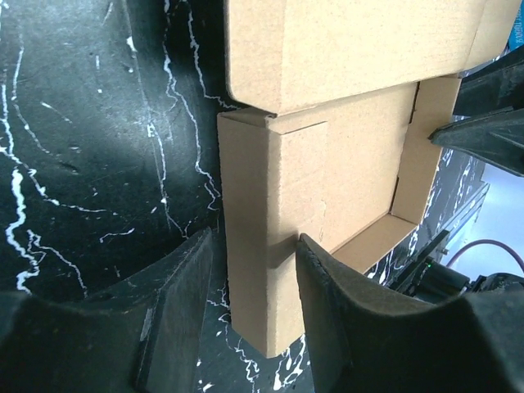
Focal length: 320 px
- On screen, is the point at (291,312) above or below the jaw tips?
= below
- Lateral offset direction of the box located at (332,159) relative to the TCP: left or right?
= right
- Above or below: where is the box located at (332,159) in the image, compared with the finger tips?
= above
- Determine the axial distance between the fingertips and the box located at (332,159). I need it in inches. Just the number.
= 2.7
